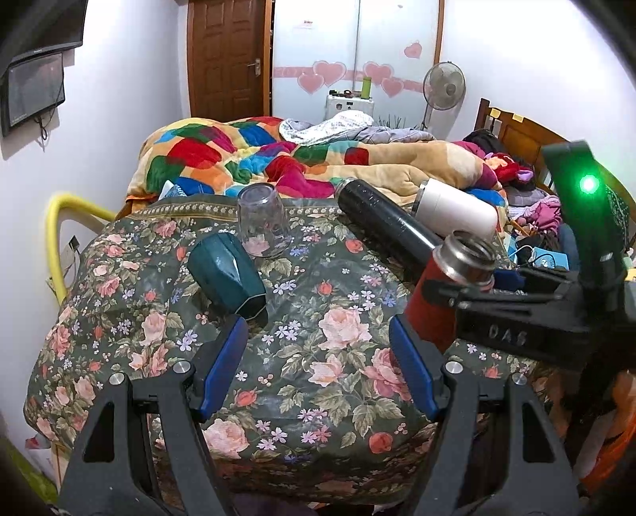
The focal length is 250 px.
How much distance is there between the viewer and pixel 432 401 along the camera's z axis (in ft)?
0.21

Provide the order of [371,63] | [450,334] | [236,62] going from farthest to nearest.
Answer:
[236,62] > [371,63] > [450,334]

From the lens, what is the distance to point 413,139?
29.84 inches

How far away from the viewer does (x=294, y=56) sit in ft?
4.87

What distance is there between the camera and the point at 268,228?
12.16 inches

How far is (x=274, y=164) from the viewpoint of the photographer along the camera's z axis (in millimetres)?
685

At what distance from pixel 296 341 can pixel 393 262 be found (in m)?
0.17

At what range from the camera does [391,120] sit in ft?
6.28

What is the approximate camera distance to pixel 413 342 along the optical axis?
91 millimetres

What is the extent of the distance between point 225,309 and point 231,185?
0.48 metres

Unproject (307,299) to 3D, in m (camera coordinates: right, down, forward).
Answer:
(-0.014, 0.050, 0.278)

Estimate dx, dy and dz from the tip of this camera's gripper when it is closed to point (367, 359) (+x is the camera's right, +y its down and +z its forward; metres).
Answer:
(0.049, 0.070, 0.098)

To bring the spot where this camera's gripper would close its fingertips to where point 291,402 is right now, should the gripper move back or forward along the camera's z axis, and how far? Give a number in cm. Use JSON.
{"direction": "forward", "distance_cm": 6.4}

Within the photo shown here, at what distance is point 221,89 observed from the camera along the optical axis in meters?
2.01

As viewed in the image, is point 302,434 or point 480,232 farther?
point 480,232

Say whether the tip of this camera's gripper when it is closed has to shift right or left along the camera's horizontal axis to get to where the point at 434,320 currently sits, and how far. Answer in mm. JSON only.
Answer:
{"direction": "right", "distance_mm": 89}

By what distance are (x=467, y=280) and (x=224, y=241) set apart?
23.3 cm

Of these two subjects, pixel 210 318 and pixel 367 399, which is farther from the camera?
pixel 210 318

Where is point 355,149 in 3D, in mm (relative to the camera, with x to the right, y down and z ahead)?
(124, -357, 758)

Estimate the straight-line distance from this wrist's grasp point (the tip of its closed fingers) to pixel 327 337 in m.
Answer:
0.13

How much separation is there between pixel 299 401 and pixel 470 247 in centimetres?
19.4

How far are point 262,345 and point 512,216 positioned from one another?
1.14m

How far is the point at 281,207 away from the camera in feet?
1.05

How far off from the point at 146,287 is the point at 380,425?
0.36 meters

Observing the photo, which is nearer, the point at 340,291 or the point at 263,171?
the point at 340,291

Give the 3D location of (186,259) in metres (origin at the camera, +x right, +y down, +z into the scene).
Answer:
(-0.194, 0.005, 0.323)

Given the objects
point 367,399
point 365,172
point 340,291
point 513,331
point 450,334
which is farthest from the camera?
point 365,172
